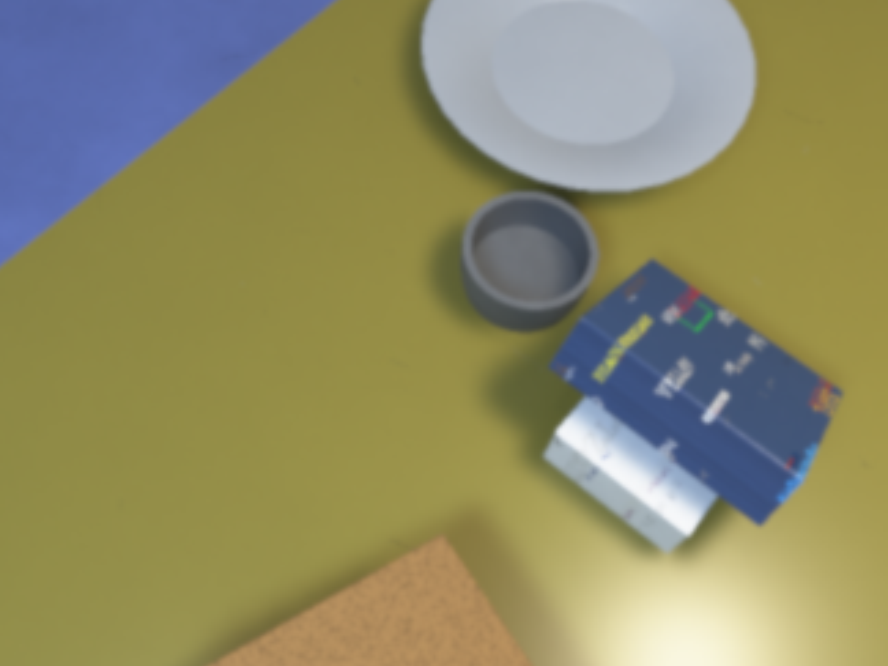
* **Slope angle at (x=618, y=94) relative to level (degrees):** 0
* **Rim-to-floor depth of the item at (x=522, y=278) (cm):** 2.0
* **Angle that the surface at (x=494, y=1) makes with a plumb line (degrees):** 66
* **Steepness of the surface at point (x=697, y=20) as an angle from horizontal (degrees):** 21
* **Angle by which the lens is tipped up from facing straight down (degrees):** 26
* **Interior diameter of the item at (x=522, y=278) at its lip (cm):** 4.8
